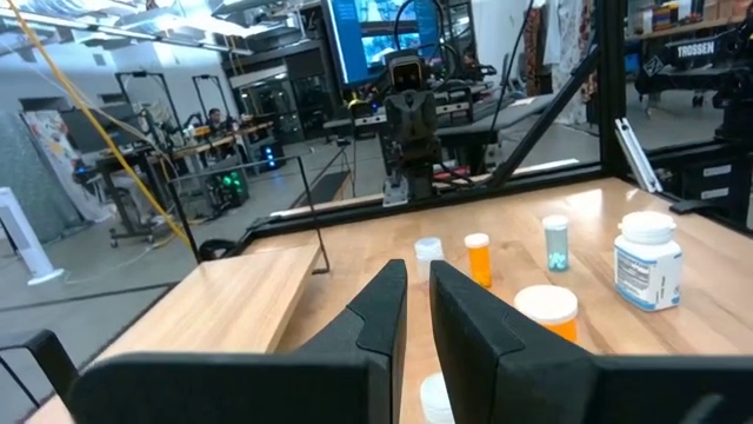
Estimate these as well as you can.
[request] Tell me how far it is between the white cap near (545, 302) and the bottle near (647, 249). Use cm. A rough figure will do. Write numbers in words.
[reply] Thirteen centimetres
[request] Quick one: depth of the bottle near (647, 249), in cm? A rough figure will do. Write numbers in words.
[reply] Thirty-four centimetres
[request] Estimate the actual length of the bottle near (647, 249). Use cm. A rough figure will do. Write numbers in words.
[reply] Nine centimetres
